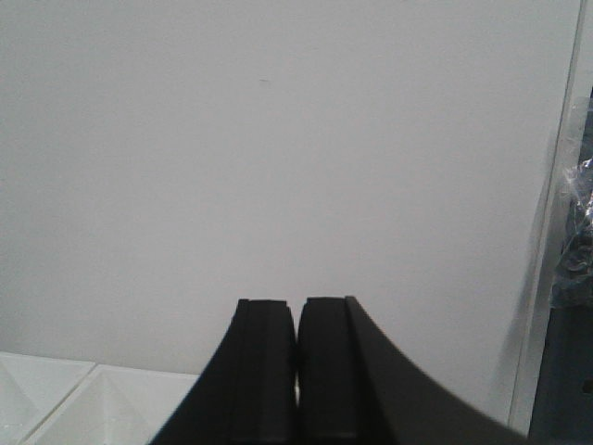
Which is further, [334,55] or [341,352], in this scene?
[334,55]

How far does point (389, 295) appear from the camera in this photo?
0.674 m

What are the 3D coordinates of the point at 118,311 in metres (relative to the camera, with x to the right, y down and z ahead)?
(-0.273, 0.158, 0.708)

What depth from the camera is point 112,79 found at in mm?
650

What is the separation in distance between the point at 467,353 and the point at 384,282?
0.163 metres

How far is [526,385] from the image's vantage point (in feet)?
2.175

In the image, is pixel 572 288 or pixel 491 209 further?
pixel 491 209

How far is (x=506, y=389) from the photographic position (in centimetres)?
68.2

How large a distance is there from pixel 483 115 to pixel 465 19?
0.127 metres

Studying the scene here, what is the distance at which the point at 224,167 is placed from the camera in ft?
2.165

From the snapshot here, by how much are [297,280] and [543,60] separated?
448mm

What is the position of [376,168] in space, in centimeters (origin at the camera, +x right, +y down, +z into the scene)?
(11.5, -5.8, 64.5)

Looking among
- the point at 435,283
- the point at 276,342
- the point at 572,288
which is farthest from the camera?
the point at 435,283

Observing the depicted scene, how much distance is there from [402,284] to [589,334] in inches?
10.11

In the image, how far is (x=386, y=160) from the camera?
642 millimetres

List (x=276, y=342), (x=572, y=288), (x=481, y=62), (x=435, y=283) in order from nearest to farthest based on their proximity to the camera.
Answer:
(x=276, y=342)
(x=572, y=288)
(x=481, y=62)
(x=435, y=283)

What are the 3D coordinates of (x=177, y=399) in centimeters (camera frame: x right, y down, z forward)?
(-16.8, 27.0, 65.6)

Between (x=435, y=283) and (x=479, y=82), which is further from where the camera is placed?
(x=435, y=283)

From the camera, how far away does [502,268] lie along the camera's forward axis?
0.655 meters

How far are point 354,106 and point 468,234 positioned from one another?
0.796ft

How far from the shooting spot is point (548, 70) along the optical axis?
0.606m

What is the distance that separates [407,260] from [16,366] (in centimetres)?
58.9

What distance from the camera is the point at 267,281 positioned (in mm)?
684
